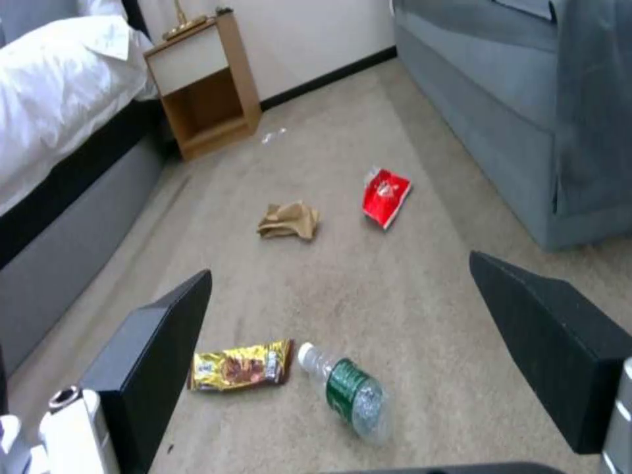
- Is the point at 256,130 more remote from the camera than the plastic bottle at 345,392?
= yes
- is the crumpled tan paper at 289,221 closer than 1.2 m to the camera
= yes
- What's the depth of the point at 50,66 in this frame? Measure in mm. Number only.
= 1082
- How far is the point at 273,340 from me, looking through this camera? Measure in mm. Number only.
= 634
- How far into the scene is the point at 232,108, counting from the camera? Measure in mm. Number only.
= 1912
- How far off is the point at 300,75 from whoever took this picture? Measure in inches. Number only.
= 74.0
